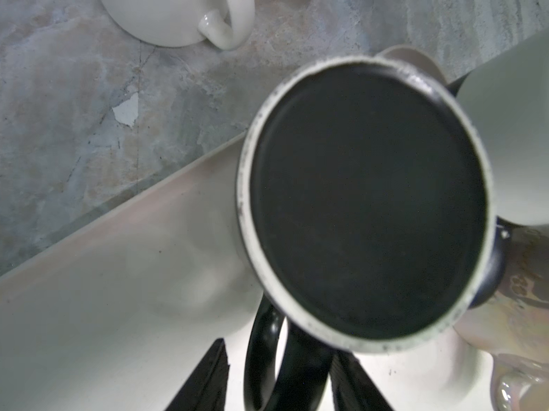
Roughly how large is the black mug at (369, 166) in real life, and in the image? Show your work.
Physical span: about 7.7 cm
Endpoints: (365, 56), (376, 352)
Span in pixels = sqrt((376 - 365)^2 + (352 - 56)^2) = 296 px
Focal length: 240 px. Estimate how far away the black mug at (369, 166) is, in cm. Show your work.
Distance from the camera = focal length * physical span / span in pixels = 240 * 7.7 / 296 = 6.2 cm
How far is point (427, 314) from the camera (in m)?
0.065
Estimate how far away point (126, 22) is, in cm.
14.1
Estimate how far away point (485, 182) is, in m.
0.072
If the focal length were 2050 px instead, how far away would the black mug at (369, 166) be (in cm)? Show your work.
Distance from the camera = focal length * physical span / span in pixels = 2050 * 7.7 / 296 = 53.3 cm
